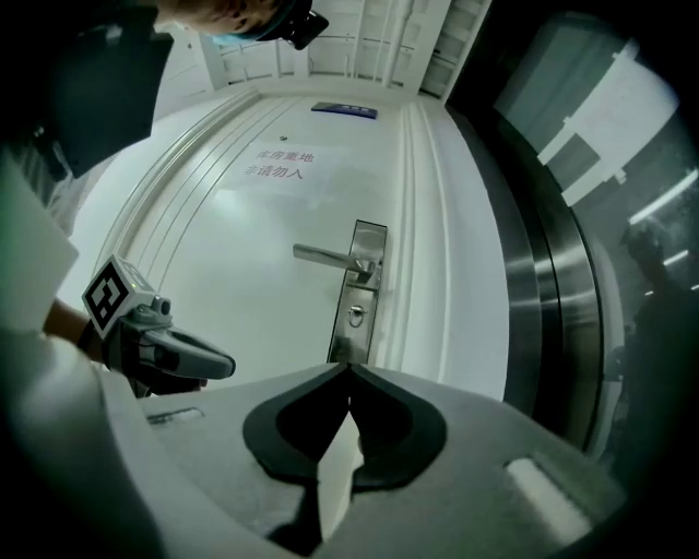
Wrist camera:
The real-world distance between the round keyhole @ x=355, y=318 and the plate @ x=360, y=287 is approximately 55 millimetres.
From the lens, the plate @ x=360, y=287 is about 291 millimetres away.
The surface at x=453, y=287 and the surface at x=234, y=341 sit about 404 millimetres from each other.
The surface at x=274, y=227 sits 322 millimetres from the camera.
